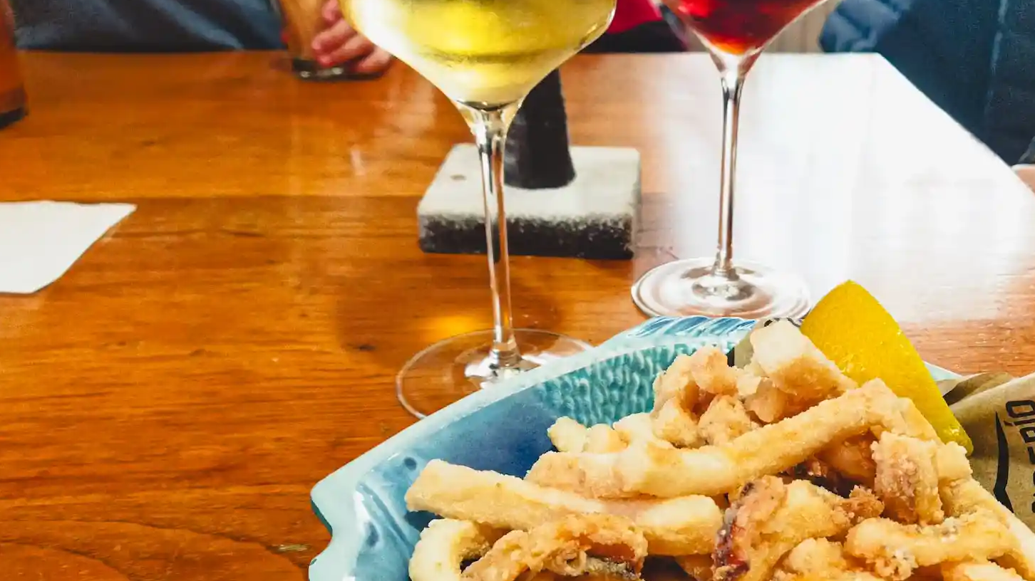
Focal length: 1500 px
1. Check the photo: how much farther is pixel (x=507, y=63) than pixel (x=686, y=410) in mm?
96 mm.
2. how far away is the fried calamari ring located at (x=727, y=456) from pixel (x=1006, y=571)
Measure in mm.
92 mm.
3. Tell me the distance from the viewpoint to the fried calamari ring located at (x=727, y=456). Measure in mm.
465 mm.
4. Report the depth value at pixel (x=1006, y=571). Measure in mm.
443 mm.
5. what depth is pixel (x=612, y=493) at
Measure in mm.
454 mm.
